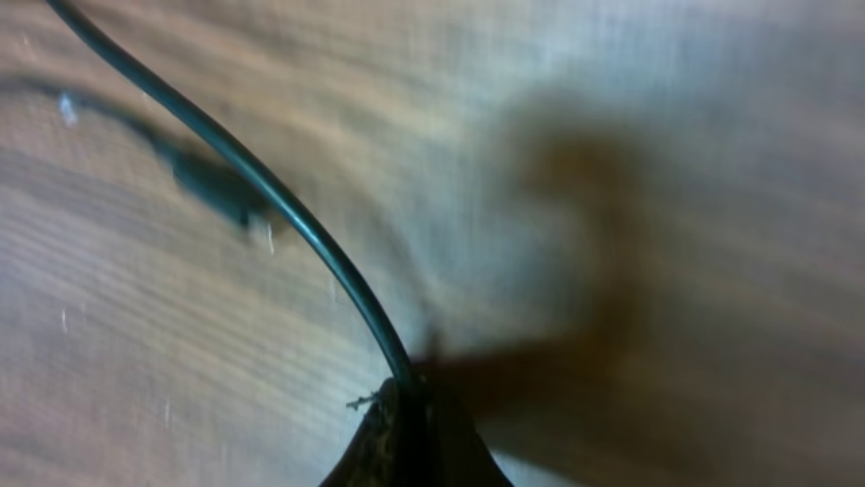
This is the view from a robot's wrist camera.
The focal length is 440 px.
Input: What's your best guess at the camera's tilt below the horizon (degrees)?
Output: 71 deg
